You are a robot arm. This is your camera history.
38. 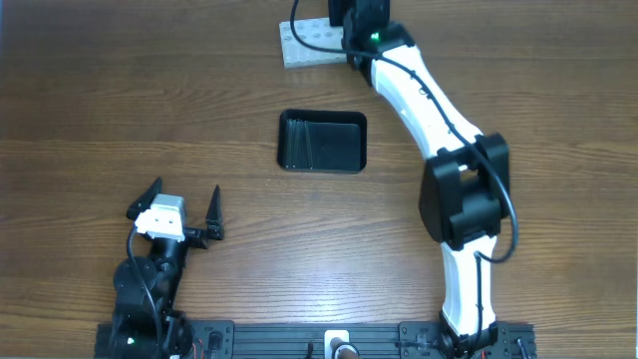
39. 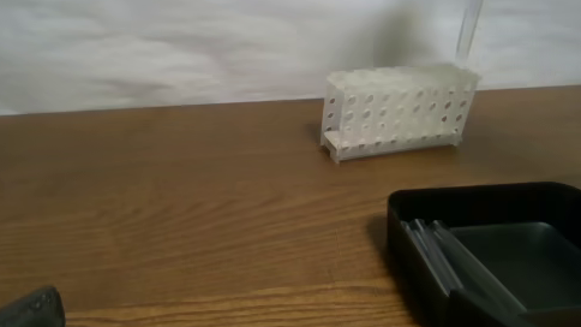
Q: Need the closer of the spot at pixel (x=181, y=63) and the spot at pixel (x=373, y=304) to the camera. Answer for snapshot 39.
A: The spot at pixel (x=373, y=304).
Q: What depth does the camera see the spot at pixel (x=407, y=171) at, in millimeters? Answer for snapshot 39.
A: 477 mm.
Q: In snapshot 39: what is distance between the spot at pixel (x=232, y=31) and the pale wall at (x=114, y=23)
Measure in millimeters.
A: 167 mm.
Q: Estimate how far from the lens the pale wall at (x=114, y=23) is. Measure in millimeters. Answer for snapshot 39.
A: 527 mm.
